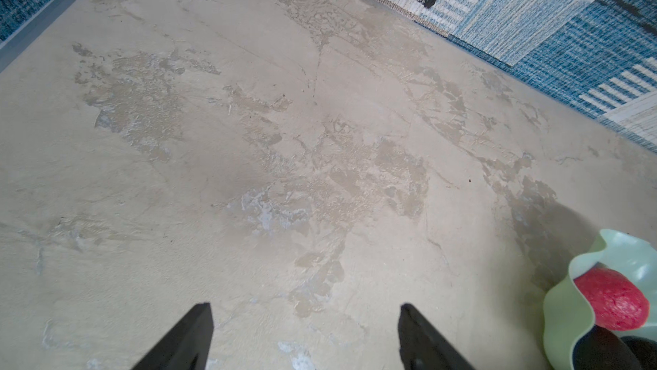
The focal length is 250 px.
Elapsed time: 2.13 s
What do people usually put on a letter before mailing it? A postage stamp
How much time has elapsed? 2.13 seconds have elapsed.
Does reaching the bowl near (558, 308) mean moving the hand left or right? right
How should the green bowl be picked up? Grip it gently by its rim and keep it level so the contents don't spill.
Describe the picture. A pale green, wavy-edged bowl holding a red object and dark objects sits on a worn beige surface, with blue and white woven fabric nearby and two dark gripper fingers at the bottom.
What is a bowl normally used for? Holding food or small items
